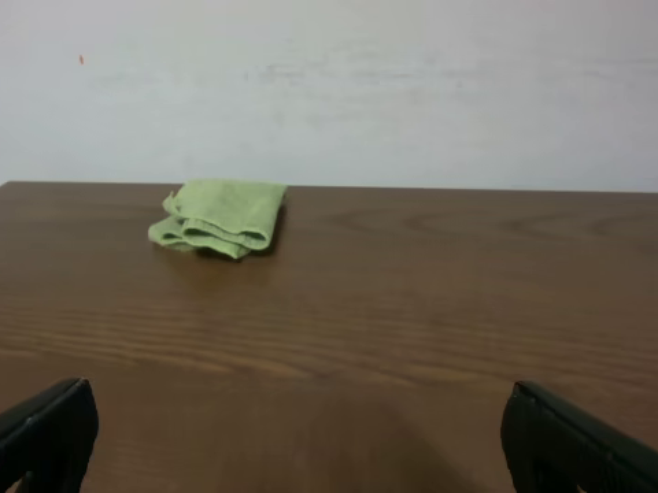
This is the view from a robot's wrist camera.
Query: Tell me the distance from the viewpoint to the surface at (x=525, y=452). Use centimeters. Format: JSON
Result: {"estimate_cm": 8.9}
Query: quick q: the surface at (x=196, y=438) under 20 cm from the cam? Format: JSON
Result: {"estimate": false}
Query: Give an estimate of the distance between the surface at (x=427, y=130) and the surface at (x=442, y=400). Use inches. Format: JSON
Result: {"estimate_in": 15.8}
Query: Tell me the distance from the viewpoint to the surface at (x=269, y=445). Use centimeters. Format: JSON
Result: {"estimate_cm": 27.6}
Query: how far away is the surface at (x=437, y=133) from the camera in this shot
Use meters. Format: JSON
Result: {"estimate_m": 0.609}
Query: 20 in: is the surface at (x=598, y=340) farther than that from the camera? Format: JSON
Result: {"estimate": false}
